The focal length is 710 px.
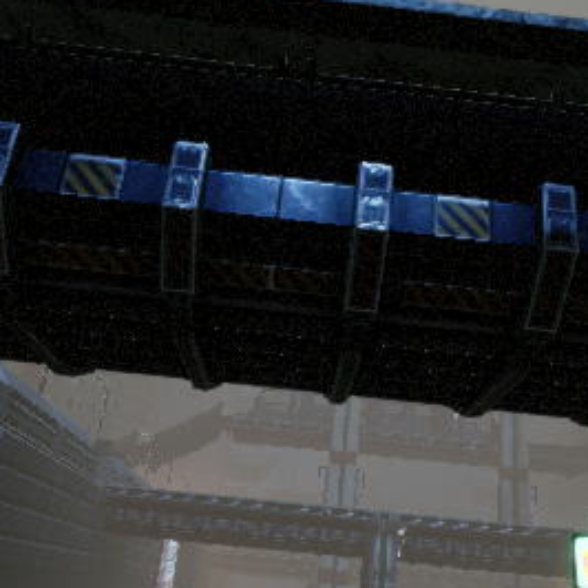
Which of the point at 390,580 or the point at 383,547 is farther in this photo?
the point at 383,547

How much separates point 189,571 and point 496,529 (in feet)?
130

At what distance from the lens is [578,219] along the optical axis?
16.6ft

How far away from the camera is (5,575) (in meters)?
22.7

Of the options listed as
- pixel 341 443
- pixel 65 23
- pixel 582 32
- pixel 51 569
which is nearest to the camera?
pixel 582 32

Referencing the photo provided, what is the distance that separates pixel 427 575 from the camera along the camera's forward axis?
258 ft

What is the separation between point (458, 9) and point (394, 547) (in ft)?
102

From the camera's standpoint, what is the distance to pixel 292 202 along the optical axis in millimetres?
5081

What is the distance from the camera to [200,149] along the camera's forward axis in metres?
5.09

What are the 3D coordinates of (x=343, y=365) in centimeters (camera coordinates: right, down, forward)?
(43, 59, 581)

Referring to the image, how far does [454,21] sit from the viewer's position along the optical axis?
16.1ft

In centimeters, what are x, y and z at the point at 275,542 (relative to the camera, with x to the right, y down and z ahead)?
(-76, 1145, 3274)

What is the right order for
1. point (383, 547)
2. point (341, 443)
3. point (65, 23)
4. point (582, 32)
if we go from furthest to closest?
point (341, 443) → point (383, 547) → point (65, 23) → point (582, 32)

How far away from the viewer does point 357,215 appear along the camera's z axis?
491cm

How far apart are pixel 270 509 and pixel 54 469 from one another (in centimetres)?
1106

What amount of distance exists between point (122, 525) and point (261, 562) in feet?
164

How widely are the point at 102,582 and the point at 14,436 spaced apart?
16427 millimetres

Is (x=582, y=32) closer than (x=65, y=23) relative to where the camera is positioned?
Yes

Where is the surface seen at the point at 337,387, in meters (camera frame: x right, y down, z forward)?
(0.41, 0.86, 6.44)

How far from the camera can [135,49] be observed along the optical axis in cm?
564

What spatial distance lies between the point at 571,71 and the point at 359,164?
1.79 meters

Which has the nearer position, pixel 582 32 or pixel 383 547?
pixel 582 32

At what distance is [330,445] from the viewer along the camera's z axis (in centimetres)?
6074
